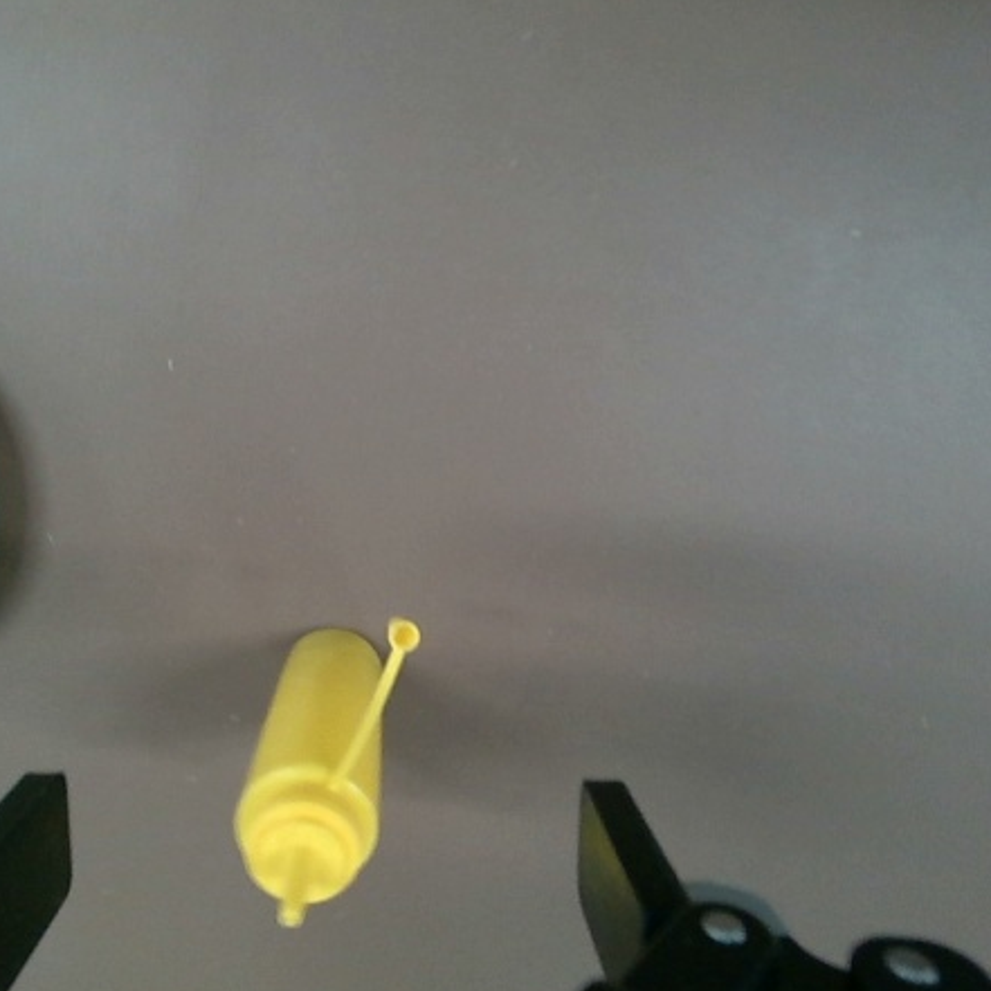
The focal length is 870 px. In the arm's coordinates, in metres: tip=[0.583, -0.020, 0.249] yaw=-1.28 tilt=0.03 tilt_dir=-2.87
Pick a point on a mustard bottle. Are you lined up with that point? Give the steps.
Mustard bottle: at (320, 778)
Going straight down, the gripper lands at: (362, 528)
Error right in the image ≈ -0.012 m
Error up in the image ≈ -0.058 m
Image right, in the arm's axes = (cos(yaw), sin(yaw)) = (cos(-1.28), sin(-1.28)) = (0.287, -0.958)
Image up, in the arm's axes = (-sin(yaw), cos(yaw)) = (0.958, 0.287)
Move = error right · image right + error up · image up = -0.012 · (0.287, -0.958) + (-0.058) · (0.958, 0.287) = (-0.059, -0.005) m
Goal = tip + move = (0.583, -0.020) + (-0.059, -0.005) = (0.524, -0.025) m
Distance to move = √((-0.059)² + (-0.005)²) = 0.059 m
Lined up (within 0.02 m)? 0.059 ≥ 0.02, so no
